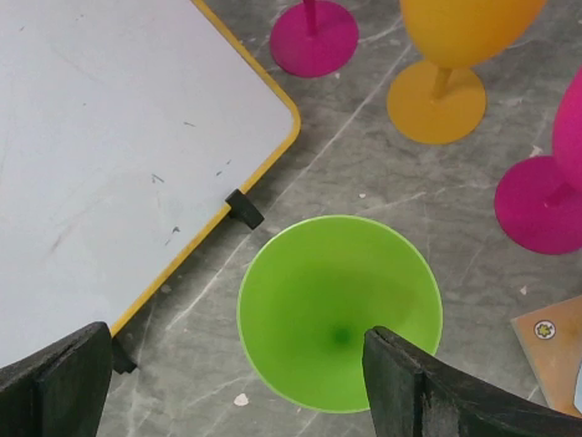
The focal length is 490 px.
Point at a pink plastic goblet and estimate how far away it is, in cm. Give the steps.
Location: (316, 35)
Opposite edges: (274, 28), (357, 28)
Size in the image = 357 - 274 = 83 px
Physical size ~ 7.1 cm
Distance = focal length * physical size / size in the image = 490 * 7.1 / 83 = 41.9 cm
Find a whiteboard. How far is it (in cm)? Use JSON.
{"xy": [70, 145], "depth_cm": 33.6}
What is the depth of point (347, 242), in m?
0.224
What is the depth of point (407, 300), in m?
0.225
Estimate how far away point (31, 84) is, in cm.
32.3
